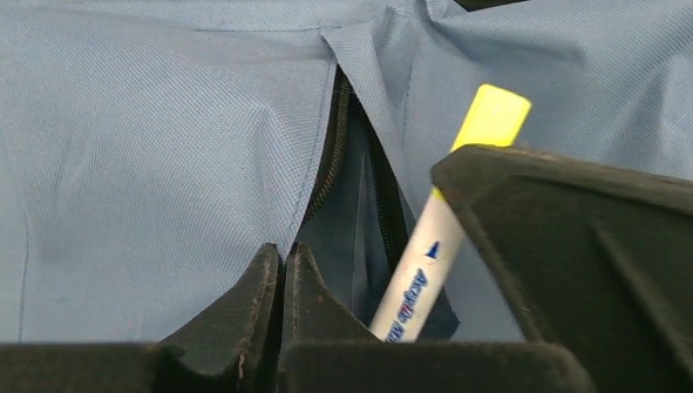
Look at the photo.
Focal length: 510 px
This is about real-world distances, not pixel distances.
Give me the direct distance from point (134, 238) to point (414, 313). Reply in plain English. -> My estimate is 10.1 centimetres.
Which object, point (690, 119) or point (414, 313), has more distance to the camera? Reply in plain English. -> Point (690, 119) is the farther one.
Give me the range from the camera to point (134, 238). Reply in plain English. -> I'd say 17.5 centimetres.
